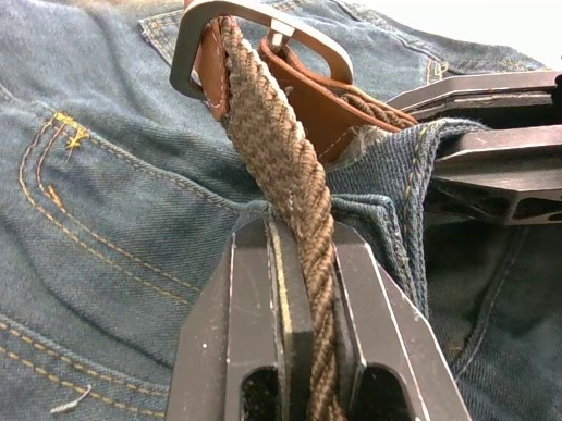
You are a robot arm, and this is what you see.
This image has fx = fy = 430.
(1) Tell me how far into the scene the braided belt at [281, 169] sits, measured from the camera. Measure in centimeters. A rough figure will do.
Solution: About 8 cm
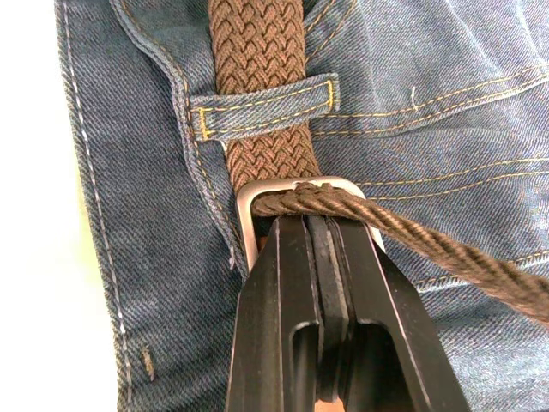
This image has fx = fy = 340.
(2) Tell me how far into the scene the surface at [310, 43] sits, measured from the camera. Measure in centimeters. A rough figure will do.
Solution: About 11 cm
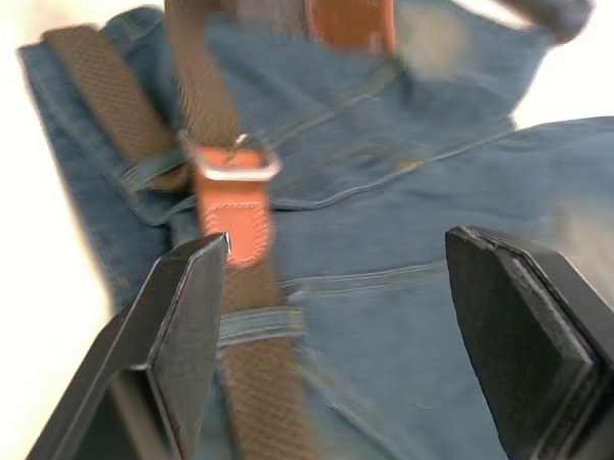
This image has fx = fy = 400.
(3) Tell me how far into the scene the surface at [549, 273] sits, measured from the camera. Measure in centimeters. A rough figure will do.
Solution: About 7 cm
